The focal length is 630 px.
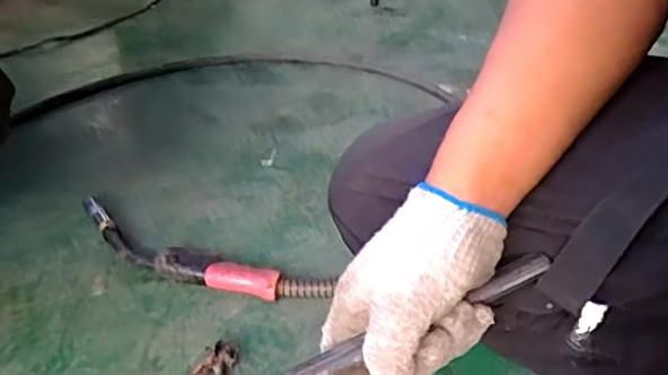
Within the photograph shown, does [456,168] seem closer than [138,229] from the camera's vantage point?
Yes

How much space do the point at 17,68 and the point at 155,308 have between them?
86.6 centimetres

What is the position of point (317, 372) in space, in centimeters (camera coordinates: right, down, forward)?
(-1.0, 11.2, 38.2)

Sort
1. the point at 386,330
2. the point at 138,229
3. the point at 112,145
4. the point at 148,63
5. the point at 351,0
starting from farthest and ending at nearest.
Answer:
the point at 351,0
the point at 148,63
the point at 112,145
the point at 138,229
the point at 386,330

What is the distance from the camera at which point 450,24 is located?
1644 mm

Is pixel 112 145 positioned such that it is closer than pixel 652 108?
No

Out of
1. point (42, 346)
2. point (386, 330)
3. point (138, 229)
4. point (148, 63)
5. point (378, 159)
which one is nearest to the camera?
point (386, 330)

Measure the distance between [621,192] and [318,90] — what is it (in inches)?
36.99

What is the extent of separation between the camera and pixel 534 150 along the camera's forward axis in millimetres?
411

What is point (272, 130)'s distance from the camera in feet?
3.761

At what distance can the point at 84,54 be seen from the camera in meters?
1.476

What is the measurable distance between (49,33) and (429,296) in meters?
1.470

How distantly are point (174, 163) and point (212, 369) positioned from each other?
46.0cm

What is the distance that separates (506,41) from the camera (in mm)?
433

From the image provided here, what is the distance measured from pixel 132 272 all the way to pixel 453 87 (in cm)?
77.1

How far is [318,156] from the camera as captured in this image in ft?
3.592

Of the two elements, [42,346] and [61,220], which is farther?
[61,220]

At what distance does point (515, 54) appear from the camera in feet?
1.366

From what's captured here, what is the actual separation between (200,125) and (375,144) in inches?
27.26

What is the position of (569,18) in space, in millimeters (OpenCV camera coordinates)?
(151, -108, 404)

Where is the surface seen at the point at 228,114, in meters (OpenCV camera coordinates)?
(-0.199, -0.137, 1.190)

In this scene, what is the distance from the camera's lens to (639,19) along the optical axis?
1.352 ft

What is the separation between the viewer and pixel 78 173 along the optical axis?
1.009 m
